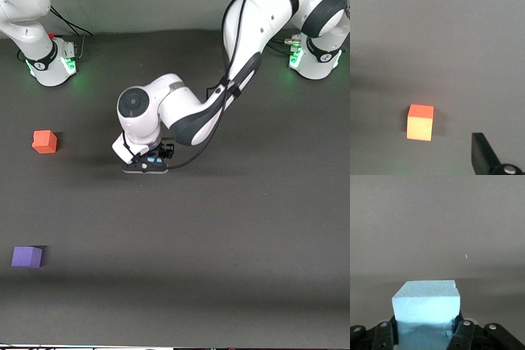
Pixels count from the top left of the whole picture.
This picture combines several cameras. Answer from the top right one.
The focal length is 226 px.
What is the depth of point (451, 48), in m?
0.54
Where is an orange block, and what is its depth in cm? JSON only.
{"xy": [420, 123], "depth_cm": 54.0}
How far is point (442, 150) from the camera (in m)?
0.63
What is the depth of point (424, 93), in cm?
58.2
